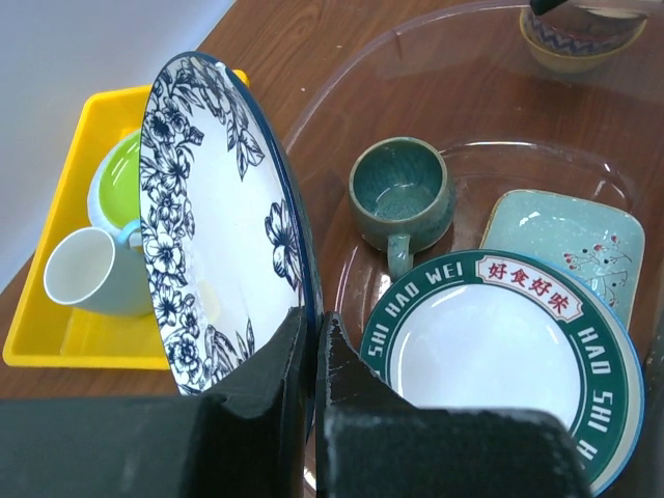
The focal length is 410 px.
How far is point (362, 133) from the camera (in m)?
0.394
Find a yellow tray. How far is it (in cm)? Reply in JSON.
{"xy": [52, 334], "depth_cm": 47.9}
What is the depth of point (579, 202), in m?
0.388
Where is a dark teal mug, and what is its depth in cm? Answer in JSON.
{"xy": [399, 184], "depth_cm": 45.0}
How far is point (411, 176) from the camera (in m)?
0.436
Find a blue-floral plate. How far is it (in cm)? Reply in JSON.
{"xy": [226, 236], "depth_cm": 23.1}
